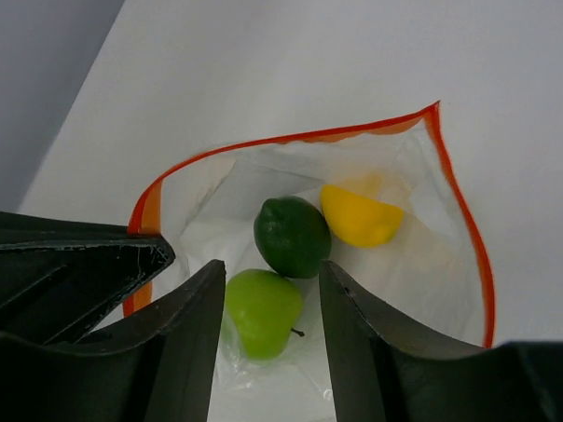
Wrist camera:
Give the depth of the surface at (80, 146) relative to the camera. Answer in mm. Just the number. 544
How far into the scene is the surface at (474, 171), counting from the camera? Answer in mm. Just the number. 335
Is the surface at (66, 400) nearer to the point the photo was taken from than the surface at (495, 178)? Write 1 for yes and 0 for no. 1
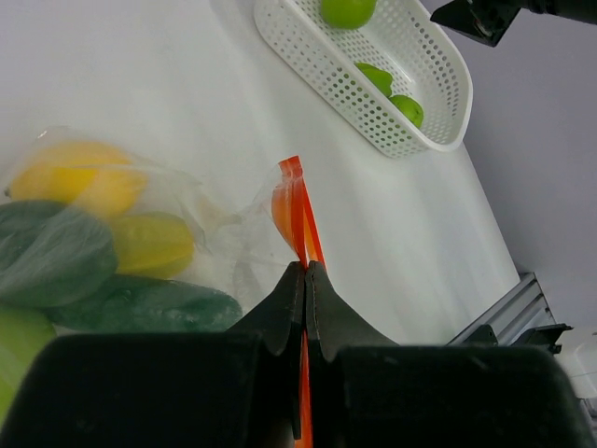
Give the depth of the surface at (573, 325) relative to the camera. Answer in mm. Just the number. 674
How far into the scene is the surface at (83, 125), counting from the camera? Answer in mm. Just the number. 325
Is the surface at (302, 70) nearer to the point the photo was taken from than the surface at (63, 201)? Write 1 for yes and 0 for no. 0
